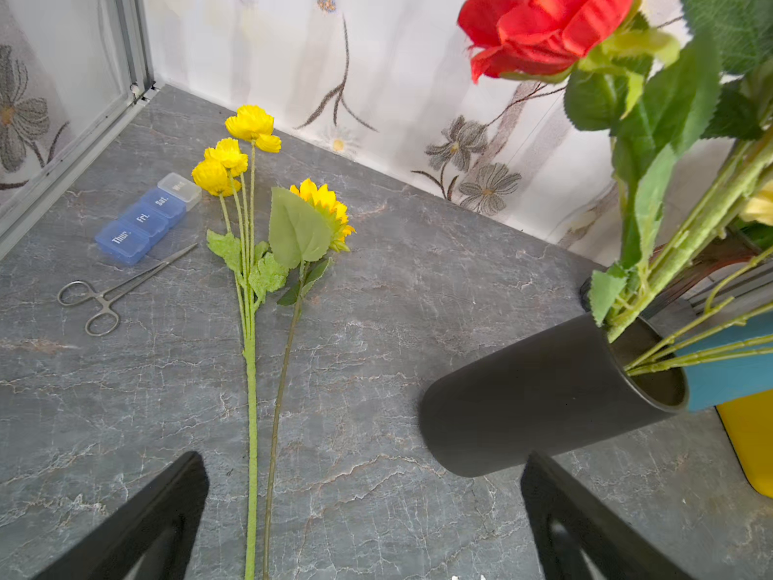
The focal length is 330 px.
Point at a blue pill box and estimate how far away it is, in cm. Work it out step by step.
Position in the image: (122, 241)
Edge pixels: (103, 229), (143, 255)
Size in the image = sqrt((143 - 103)^2 + (255 - 229)^2) = 48 px
Physical size ≈ 4.4 cm
Depth = focal length * physical size / size in the image = 330 * 4.4 / 48 = 30.3 cm
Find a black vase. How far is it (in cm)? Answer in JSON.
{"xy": [549, 395], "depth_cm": 22.3}
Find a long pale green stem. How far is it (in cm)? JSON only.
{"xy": [298, 304], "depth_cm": 34.6}
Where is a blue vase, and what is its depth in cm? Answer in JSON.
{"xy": [721, 381], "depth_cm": 47.0}
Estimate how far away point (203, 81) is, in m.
0.504
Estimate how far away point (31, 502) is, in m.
0.225
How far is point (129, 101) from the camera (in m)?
0.476
